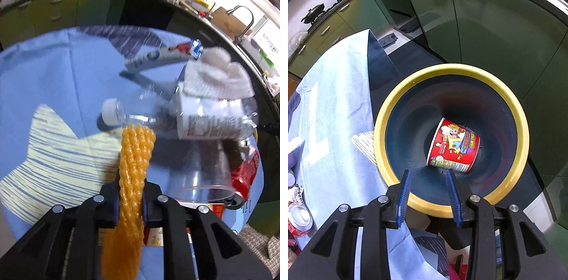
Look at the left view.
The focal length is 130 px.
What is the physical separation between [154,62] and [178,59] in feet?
0.12

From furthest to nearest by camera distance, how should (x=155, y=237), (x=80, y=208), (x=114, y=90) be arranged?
(x=114, y=90), (x=155, y=237), (x=80, y=208)

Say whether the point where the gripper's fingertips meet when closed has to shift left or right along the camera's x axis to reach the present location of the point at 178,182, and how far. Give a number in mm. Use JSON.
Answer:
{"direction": "right", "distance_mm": 60}

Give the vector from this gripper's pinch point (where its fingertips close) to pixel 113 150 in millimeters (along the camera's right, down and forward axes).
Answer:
(-19, -24, 13)

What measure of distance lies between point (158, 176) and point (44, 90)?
0.19m

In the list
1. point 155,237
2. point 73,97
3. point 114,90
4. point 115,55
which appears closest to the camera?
point 155,237

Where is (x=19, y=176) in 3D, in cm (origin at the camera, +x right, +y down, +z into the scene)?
(-12.9, 4.0, 9.5)

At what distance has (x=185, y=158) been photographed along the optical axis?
0.17 meters

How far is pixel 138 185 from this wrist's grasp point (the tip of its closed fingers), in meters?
0.04

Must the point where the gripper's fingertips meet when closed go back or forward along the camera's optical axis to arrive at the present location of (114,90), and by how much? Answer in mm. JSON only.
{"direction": "forward", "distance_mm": 41}

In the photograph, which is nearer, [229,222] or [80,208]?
[80,208]

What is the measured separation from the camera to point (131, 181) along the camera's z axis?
0.09 metres

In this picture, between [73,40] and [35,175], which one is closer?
[35,175]

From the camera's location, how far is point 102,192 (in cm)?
8.5

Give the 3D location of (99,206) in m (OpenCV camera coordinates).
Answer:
(-0.024, 0.040, 0.070)

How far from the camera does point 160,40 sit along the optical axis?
265mm

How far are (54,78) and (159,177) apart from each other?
19.7cm

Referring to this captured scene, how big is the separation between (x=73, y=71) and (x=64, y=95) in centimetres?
4.8

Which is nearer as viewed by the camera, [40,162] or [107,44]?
[40,162]

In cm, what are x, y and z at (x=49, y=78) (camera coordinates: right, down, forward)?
(-12.9, -9.0, 14.3)

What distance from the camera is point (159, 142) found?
16.6 cm

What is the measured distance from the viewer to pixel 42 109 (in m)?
0.13

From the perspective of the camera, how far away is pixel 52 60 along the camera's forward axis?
0.501 ft

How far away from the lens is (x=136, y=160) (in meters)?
0.10

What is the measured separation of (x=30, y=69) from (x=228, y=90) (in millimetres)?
264

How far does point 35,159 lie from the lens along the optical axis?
109 mm

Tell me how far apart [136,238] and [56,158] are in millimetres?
108
